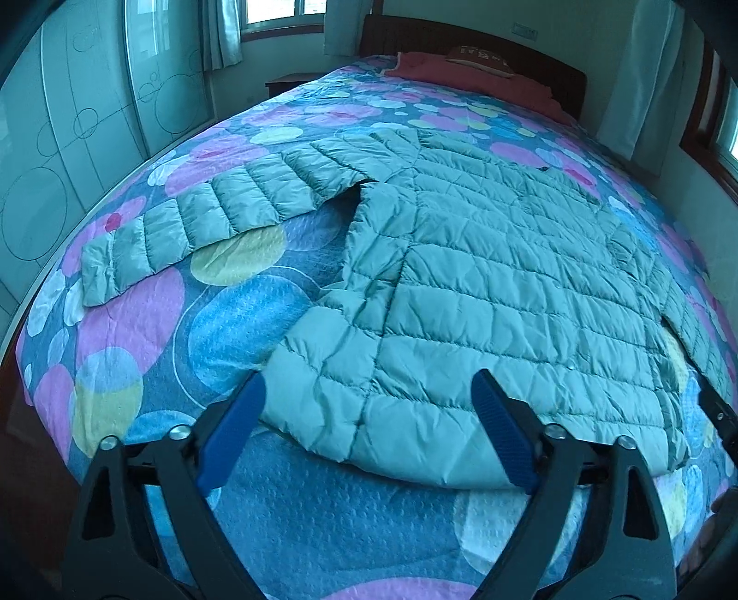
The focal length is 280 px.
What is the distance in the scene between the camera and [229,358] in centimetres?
19.8

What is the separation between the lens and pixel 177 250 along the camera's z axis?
246 mm

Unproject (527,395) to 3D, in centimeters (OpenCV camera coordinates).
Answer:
(10.8, 6.6, 16.5)

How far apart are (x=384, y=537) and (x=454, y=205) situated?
316 mm

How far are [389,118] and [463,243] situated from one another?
1.560 feet

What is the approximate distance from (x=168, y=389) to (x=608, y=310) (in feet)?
1.427

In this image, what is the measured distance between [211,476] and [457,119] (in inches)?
32.49

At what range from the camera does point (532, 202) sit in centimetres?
36.7

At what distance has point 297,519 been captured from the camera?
0.130 m

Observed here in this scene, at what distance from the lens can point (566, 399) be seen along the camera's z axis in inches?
6.32

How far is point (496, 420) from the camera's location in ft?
0.266

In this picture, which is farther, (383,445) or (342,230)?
(342,230)

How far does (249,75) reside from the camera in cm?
155.3

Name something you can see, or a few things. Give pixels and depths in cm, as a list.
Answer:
- bedspread (240,324): 21.8 cm

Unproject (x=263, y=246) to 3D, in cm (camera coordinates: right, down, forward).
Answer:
(-10.8, -5.3, 27.3)

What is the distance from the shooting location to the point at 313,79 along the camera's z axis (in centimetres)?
133.0

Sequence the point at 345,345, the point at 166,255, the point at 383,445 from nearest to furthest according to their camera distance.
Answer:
1. the point at 383,445
2. the point at 345,345
3. the point at 166,255

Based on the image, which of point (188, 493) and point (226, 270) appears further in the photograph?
point (226, 270)
